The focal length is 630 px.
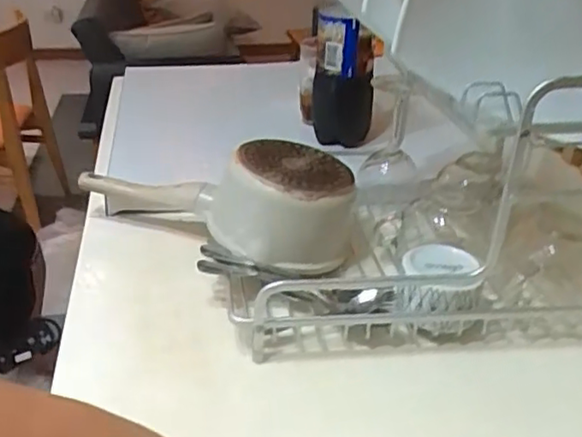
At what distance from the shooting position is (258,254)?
2.255 feet

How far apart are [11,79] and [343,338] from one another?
1.802 m

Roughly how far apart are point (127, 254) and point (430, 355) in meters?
0.350

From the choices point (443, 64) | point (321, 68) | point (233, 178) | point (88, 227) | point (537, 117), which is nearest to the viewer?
point (537, 117)

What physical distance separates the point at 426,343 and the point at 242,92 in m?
0.773

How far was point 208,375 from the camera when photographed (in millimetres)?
575

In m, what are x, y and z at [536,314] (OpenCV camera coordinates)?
(0.228, 0.090, 0.620)

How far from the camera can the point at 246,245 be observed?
2.240 ft

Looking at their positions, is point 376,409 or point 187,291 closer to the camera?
point 376,409

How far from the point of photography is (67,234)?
72.46 inches

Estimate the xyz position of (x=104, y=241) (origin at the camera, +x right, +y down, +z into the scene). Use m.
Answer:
(-0.224, 0.027, 0.741)

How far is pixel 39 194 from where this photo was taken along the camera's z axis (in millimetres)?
2447

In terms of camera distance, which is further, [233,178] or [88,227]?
[88,227]

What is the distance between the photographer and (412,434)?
59.8 centimetres

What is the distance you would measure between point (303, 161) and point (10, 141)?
5.489ft

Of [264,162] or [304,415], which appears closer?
[304,415]

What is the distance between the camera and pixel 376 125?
934 mm

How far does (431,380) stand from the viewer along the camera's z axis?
0.612 m

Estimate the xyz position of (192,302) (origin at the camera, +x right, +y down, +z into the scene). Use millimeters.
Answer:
(-105, 88, 660)

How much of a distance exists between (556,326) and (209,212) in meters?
0.370

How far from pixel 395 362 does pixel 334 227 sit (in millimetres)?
165

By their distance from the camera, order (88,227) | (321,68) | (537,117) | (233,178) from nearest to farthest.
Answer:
(537,117) → (233,178) → (88,227) → (321,68)

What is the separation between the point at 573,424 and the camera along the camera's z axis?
602 millimetres
